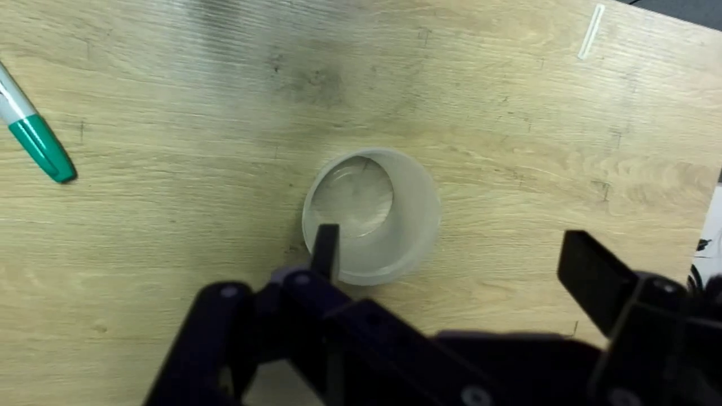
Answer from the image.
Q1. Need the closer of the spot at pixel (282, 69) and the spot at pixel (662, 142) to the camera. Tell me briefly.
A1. The spot at pixel (282, 69), it seems.

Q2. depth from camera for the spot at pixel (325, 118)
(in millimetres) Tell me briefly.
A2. Approximately 382 millimeters.

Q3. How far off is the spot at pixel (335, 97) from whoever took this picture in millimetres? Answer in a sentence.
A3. It's 381 millimeters away.

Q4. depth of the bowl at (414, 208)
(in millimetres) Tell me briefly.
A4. Maybe 380 millimeters.

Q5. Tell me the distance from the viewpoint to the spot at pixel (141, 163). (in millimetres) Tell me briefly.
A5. Close to 350 millimeters.

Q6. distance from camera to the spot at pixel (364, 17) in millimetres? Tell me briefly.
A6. 372 millimeters.

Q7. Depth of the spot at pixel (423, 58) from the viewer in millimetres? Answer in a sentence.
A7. Its depth is about 395 millimeters.

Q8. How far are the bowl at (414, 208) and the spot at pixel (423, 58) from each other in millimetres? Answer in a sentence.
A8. They're about 144 millimeters apart.

